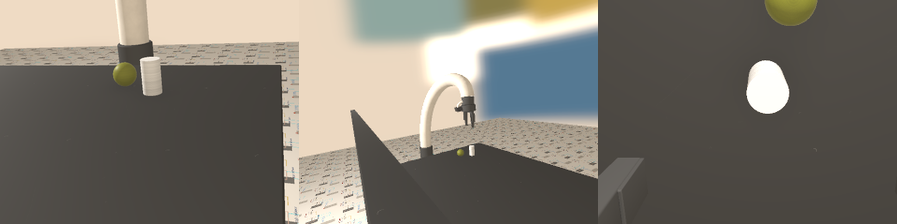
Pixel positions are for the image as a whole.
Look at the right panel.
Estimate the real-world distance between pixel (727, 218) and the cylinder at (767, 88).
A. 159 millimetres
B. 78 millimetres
A.
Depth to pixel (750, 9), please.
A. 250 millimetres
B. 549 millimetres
A.
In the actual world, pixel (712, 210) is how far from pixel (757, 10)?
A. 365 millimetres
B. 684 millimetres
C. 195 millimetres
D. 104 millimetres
C.
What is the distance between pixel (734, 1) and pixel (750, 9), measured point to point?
14 millimetres
